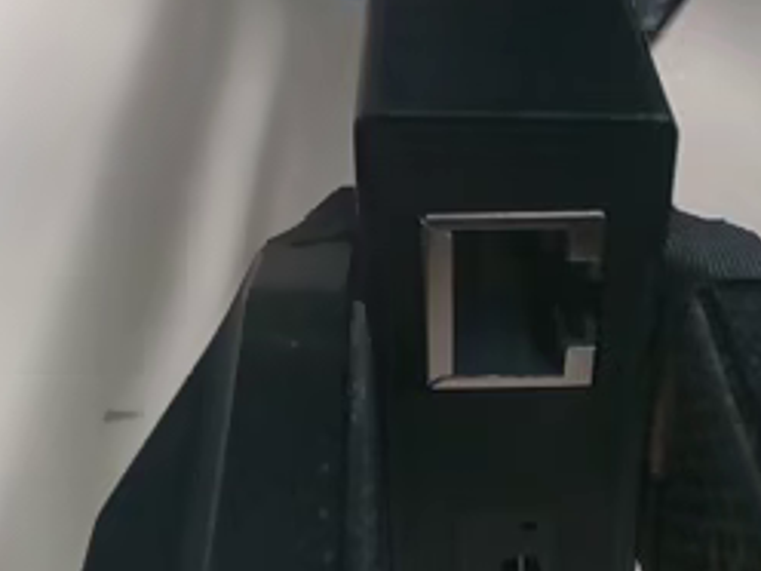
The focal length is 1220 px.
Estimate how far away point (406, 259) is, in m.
0.077
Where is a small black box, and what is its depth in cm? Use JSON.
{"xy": [517, 130], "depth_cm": 7.3}
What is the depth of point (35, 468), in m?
0.195
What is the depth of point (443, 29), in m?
0.083
